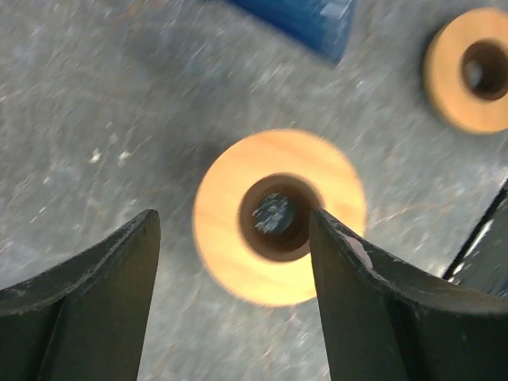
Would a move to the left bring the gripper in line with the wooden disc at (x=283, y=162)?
no
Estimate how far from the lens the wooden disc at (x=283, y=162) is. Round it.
The wooden disc at (x=283, y=162) sits about 27 cm away.
